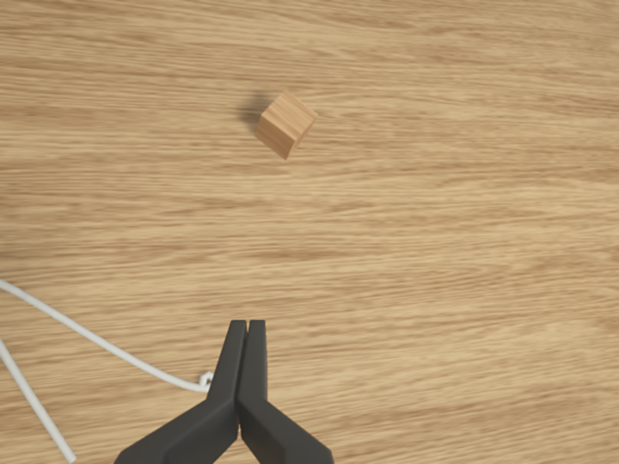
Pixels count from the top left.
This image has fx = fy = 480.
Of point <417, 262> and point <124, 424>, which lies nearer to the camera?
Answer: point <124, 424>
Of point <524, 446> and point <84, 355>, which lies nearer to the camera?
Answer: point <84, 355>
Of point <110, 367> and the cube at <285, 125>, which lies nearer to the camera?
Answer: point <110, 367>
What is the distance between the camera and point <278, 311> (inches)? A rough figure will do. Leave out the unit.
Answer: 13
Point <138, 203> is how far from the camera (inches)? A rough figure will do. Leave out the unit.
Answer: 13
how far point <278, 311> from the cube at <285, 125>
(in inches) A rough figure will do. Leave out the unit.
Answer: 5
